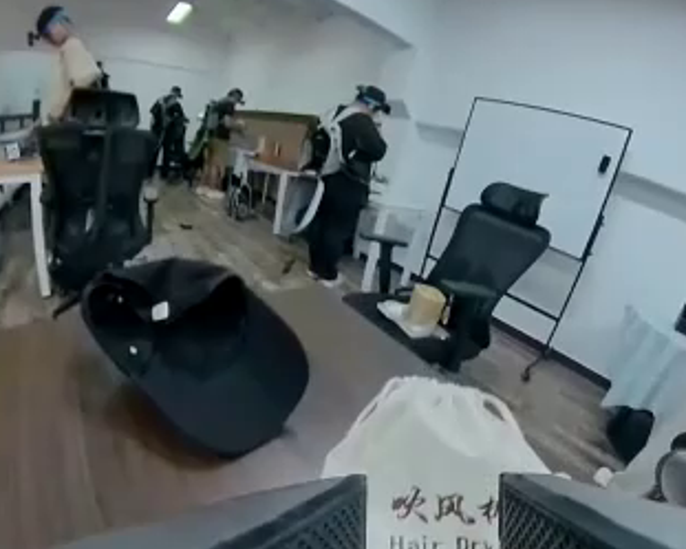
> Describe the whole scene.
This is a bright room with white walls and a wood-look floor, seen from a camera just above a brown tabletop. Several people stand at tables in the background, some wearing headgear and backpacks. Nearer the camera are items on the tabletop, with office furniture beyond them.
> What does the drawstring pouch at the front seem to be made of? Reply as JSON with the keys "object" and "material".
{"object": "drawstring pouch", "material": "fabric"}
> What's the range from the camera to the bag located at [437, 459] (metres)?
The depth is 0.234 m.
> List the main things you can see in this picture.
Cap, drawstring bag, office chairs, whiteboard, tables, people
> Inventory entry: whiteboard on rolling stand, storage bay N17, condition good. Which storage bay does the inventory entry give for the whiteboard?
The entry gives storage bay N17 for the whiteboard.
